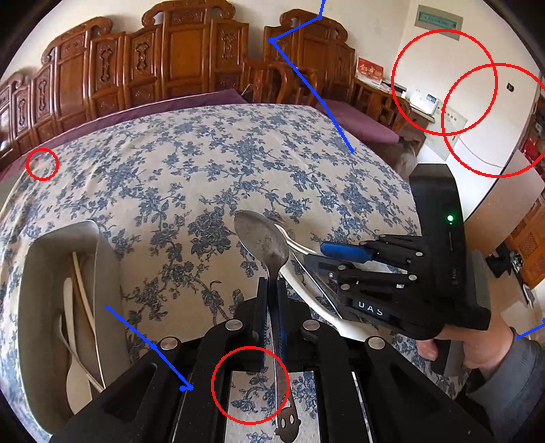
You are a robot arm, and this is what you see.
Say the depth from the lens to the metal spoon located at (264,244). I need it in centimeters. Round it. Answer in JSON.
{"value_cm": 15}
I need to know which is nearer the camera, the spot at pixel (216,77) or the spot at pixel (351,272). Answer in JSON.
{"value": "spot at pixel (351,272)"}
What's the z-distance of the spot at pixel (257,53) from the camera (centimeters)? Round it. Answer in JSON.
{"value_cm": 89}
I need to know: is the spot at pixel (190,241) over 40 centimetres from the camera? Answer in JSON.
{"value": false}
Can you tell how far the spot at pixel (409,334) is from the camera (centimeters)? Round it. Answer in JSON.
{"value_cm": 11}
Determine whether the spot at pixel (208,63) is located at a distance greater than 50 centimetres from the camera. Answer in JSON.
{"value": true}
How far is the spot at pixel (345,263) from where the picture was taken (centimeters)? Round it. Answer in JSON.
{"value_cm": 18}
